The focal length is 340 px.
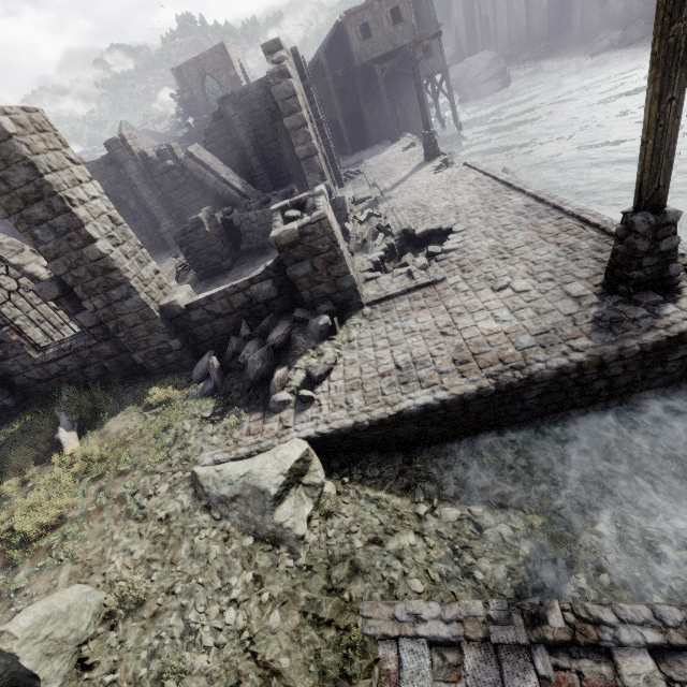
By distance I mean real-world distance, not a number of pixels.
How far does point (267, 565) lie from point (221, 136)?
2574 cm

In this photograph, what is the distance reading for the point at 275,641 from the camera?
12.5 feet

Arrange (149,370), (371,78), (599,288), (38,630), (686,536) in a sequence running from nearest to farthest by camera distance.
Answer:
(38,630) → (686,536) → (599,288) → (149,370) → (371,78)

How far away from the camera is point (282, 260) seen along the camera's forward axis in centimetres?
759

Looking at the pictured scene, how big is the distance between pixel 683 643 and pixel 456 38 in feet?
277

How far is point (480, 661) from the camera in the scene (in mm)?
3410

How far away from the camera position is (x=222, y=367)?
7988 millimetres

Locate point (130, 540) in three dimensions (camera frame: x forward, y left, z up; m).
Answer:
(5.11, 3.17, -2.93)

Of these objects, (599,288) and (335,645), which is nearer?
(335,645)

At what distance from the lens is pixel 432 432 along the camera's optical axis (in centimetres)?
566

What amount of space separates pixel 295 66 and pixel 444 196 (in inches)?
431

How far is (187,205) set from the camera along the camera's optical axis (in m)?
20.5

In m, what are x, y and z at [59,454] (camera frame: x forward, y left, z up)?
(7.32, 6.05, -2.37)

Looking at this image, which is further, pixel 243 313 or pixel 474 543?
pixel 243 313

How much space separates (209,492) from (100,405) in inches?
184

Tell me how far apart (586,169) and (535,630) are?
693 inches

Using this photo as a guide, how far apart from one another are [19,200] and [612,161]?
66.0 feet

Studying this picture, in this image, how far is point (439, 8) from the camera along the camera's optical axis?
6494 cm

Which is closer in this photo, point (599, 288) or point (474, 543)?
point (474, 543)

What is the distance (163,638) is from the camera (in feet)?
13.0

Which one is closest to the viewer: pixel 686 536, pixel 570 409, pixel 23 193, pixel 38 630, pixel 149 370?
pixel 38 630

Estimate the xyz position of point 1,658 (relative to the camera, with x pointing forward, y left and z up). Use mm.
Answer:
(3449, 3433, -3164)

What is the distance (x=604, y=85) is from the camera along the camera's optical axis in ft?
82.7
